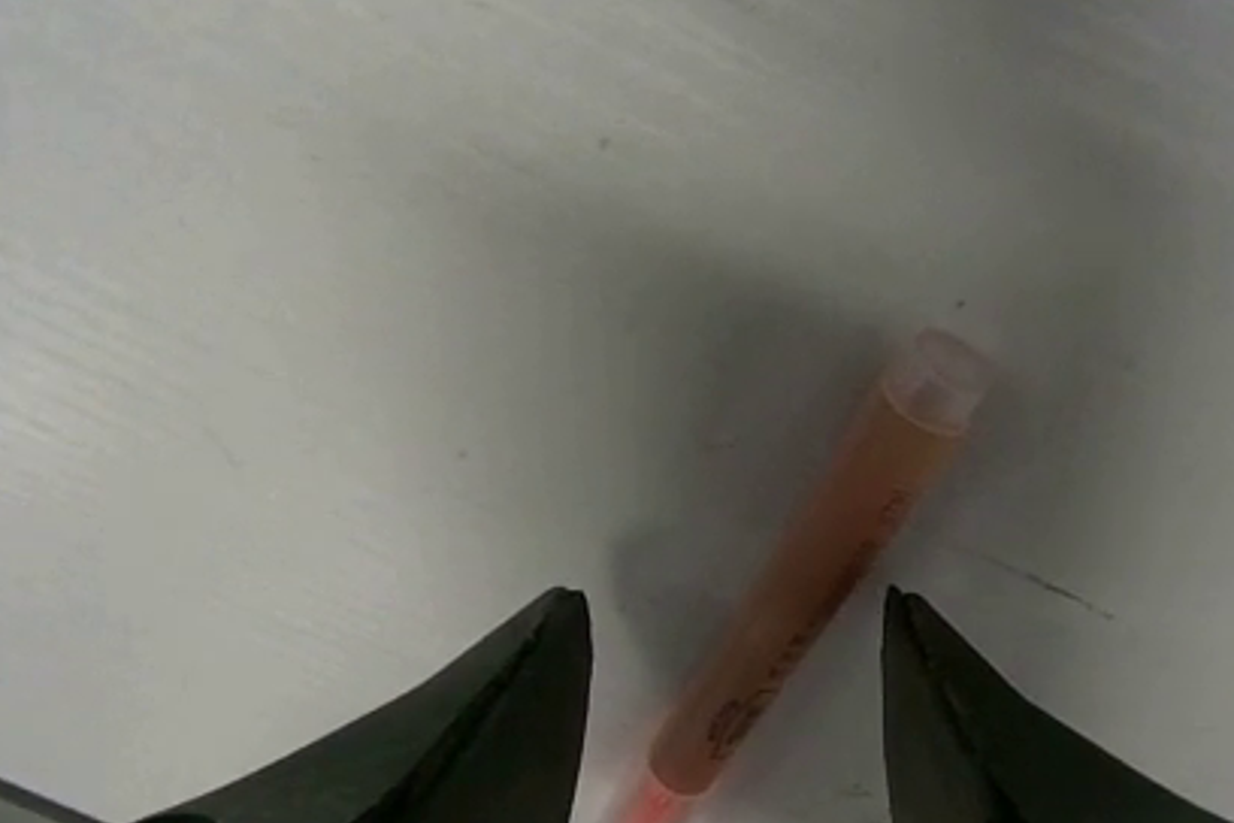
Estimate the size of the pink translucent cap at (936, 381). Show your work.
Physical span ~ 1.0 cm
Edge pixels: (914, 421), (961, 340)
Span in pixels = sqrt((961 - 914)**2 + (421 - 340)**2) = 94 px
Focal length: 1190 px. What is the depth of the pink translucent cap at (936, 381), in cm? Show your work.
Depth = focal length * physical span / span in pixels = 1190 * 1.0 / 94 = 12.7 cm
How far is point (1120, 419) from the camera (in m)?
0.13
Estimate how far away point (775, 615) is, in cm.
15.7
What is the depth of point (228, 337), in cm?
15.1
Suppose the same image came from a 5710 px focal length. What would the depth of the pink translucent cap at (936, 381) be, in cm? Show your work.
Depth = focal length * physical span / span in pixels = 5710 * 1.0 / 94 = 60.7 cm
